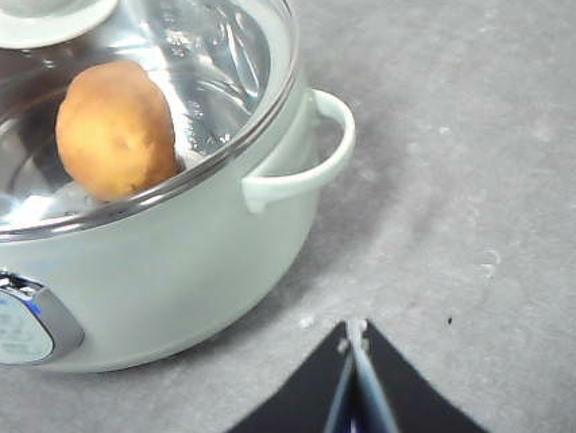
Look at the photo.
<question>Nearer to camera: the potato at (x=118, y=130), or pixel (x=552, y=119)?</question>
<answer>the potato at (x=118, y=130)</answer>
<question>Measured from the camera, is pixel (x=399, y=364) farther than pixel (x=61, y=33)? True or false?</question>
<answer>false</answer>
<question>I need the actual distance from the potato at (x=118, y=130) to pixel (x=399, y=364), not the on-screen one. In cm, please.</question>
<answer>27cm</answer>
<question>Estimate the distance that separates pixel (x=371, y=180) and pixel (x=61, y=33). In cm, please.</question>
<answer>23cm</answer>
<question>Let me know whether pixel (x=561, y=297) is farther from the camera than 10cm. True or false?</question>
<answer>true</answer>
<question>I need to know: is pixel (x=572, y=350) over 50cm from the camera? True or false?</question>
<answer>false</answer>
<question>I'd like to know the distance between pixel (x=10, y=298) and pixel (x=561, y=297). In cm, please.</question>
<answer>30cm</answer>
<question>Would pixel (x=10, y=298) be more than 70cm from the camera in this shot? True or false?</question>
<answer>false</answer>
